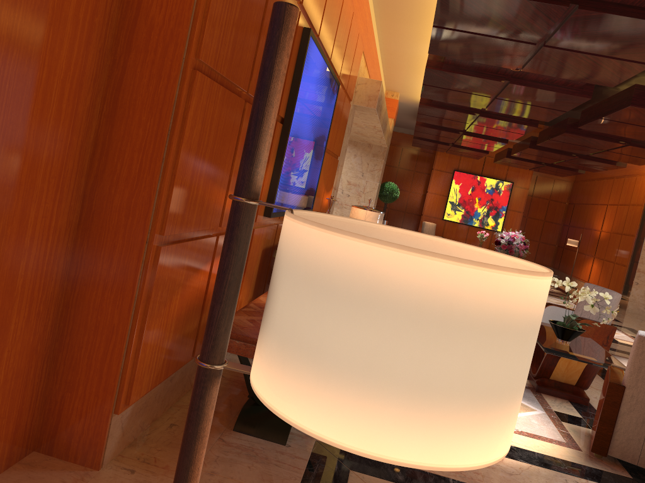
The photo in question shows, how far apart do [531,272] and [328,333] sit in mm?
196

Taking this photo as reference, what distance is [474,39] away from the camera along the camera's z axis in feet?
19.2

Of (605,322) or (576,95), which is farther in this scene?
(576,95)

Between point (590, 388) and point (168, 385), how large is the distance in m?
4.52

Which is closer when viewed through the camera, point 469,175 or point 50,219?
point 50,219

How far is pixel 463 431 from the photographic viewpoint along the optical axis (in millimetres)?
506

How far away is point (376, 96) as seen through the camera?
839cm

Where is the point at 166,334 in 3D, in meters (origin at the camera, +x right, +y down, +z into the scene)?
(-0.78, 0.58, 2.81)

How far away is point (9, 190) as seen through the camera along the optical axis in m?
2.00

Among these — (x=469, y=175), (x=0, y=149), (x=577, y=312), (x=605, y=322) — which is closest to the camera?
(x=0, y=149)

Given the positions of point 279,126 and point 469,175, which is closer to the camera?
point 279,126

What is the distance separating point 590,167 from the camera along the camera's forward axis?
1387 centimetres

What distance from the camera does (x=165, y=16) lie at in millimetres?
2387

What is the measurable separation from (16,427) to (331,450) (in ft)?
5.35

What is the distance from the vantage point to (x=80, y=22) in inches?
86.0

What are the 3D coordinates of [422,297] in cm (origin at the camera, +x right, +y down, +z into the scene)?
(9, 7, 49)

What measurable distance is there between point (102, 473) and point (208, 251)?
1.22 meters

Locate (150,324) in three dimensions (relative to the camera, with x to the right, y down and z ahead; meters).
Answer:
(-0.79, 0.49, 2.57)

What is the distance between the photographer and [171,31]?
239cm

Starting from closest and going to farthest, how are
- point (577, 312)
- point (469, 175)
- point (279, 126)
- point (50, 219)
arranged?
point (50, 219) → point (279, 126) → point (577, 312) → point (469, 175)

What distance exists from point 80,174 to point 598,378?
5.97 metres

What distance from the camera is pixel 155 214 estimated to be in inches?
96.6

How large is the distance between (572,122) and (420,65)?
3079 mm
